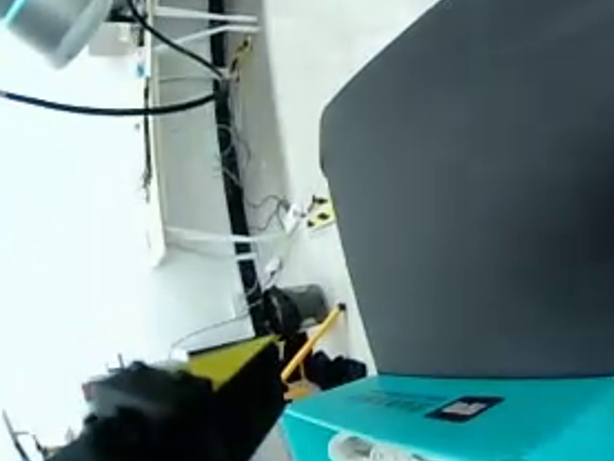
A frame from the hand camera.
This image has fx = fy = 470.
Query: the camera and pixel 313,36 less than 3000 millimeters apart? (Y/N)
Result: Y
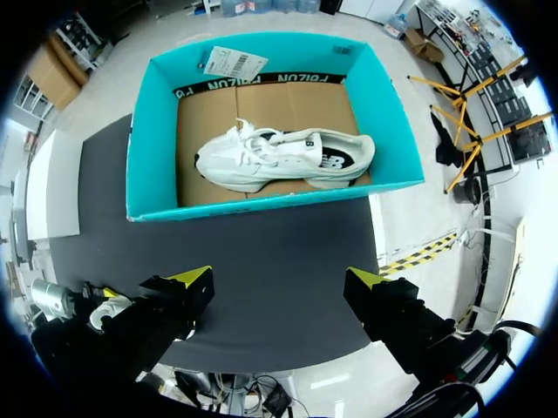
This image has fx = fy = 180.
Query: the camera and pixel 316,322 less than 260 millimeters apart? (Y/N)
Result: N
